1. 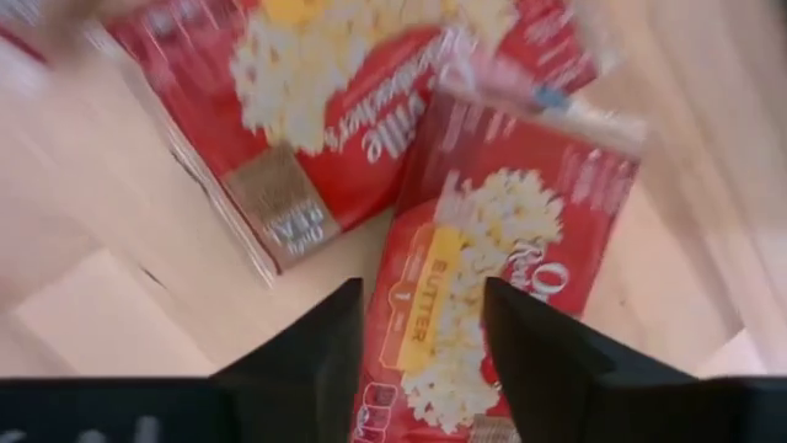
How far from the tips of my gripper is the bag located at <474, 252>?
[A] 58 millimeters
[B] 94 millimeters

A

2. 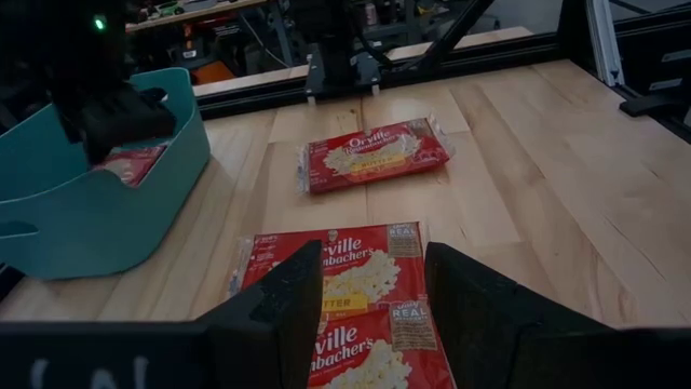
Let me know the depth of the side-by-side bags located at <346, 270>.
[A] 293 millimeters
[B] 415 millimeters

A

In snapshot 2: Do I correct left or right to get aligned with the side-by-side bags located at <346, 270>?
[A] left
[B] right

A

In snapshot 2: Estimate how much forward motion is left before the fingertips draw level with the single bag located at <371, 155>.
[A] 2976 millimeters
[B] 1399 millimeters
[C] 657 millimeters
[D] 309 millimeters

D

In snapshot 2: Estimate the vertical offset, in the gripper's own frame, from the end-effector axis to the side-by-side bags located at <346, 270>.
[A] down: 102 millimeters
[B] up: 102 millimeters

A

